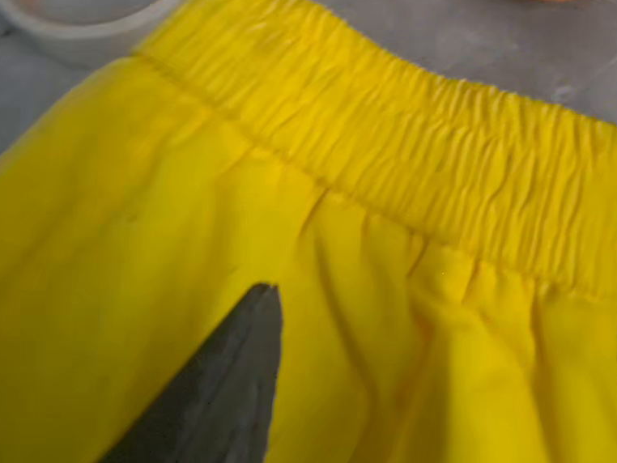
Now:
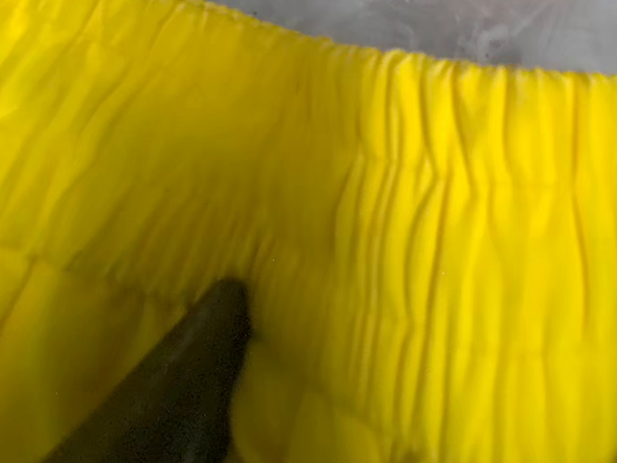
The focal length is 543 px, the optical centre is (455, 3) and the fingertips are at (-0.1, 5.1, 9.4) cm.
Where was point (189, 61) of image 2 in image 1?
[391, 85]
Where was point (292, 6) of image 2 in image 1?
[447, 57]
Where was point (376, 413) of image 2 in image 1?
[505, 259]
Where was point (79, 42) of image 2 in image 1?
[340, 69]
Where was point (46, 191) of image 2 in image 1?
[323, 144]
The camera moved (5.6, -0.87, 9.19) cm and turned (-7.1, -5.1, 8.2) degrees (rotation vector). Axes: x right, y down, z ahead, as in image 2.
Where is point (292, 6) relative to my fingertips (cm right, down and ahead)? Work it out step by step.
In image 1: (447, 57)
Lens distortion: small
Without the rotation = (447, 57) rotated by (7.1, 5.1, -8.2) degrees = (498, -13)
Shift in x = 498 - 292 = 206 px
Pixels from centre = 498 - 455 = 43 px
Depth = (focal length · move right - pixels from centre · move ahead) / shift = (543 · 5.6 - 43 · 9.19) / 206 = (3040.8 - 395.17) / 206 = 2645.63 / 206 = 12.8 cm
Right of the camera = (x - centre x) · depth / focal length = (292 - 455) · 12.8 / 543 = -3.8 cm
Down from the camera = (y - centre y) · depth / focal length = (6 - 3) · 12.8 / 543 = 0.1 cm
From the fingertips = (right, down, depth) - fingertips = (-3.8, 0.1, 12.8) - (-0.1, 5.1, 9.4) = (-3.7, -5.0, 3.4) cm
Between the fingers? no
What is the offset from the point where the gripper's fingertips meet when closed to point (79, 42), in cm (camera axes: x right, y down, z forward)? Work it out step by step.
In image 1: (340, 69)
Lens distortion: small
Without the rotation = (340, 69) rotated by (7.1, 5.1, -8.2) degrees = (396, 13)
Shift in x = 396 - 79 = 317 px
Pixels from centre = 396 - 455 = -59 px
Depth = (focal length · move right - pixels from centre · move ahead) / shift = (543 · 5.6 - (-59) · 9.19) / 317 = (3040.8 - (-542.21)) / 317 = 3583.01 / 317 = 11.3 cm
Right of the camera = (x - centre x) · depth / focal length = (79 - 455) · 11.3 / 543 = -7.8 cm
Down from the camera = (y - centre y) · depth / focal length = (42 - 3) · 11.3 / 543 = 0.8 cm
From the fingertips = (right, down, depth) - fingertips = (-7.8, 0.8, 11.3) - (-0.1, 5.1, 9.4) = (-7.7, -4.3, 1.9) cm
Between the fingers? no
